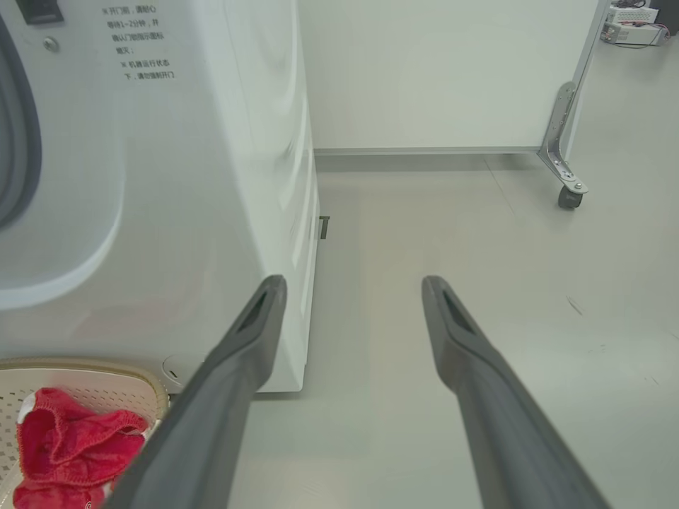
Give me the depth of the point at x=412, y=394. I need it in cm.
Approximately 46.9 cm.
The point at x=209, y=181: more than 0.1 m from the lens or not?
yes
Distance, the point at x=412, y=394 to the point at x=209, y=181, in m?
Around 0.383 m, point to point.
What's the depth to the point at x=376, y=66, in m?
Roughly 0.722 m from the viewpoint.
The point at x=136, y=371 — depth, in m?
I'd estimate 0.348 m.
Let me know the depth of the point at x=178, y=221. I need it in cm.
25.2 cm.
